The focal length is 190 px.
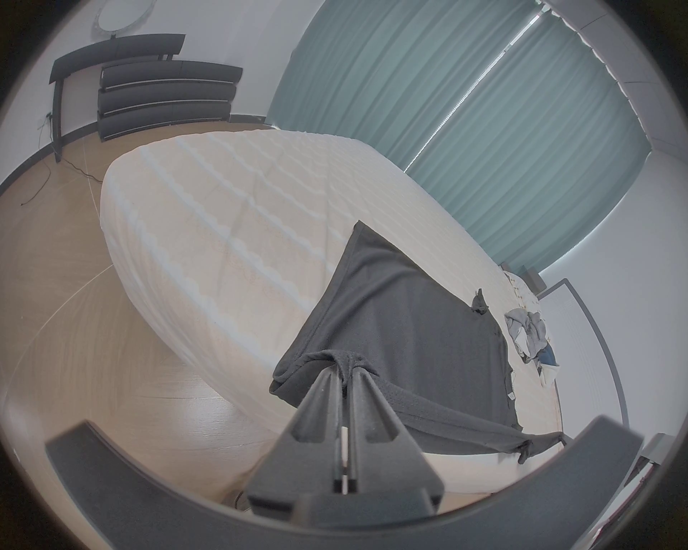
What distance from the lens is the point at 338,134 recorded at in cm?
151.0

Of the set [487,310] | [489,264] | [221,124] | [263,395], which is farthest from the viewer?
[221,124]

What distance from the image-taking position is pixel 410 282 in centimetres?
35.4

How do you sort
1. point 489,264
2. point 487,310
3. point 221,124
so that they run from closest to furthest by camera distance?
1. point 487,310
2. point 489,264
3. point 221,124

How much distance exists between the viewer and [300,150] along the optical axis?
0.479 m

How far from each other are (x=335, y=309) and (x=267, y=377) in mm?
114

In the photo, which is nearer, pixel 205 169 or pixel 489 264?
pixel 205 169

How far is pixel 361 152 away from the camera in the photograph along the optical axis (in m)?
0.900

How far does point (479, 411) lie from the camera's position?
0.245m

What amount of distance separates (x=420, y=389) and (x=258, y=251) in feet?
0.945

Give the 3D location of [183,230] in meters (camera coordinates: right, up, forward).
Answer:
(-0.196, 0.056, 0.181)

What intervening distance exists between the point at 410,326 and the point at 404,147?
1.649 metres

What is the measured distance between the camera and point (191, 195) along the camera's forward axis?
20.7cm

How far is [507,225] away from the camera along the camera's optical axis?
133.1cm

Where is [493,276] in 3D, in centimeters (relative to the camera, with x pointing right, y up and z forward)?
(90.3, -0.4, 93.9)

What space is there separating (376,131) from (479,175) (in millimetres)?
962

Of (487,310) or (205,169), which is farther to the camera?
(487,310)

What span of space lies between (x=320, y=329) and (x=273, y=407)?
0.357 ft

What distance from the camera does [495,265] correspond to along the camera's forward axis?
1207mm

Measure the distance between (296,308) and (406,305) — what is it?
18.9cm

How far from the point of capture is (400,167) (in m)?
1.467

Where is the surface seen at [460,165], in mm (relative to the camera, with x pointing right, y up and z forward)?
(969, 916, 1250)
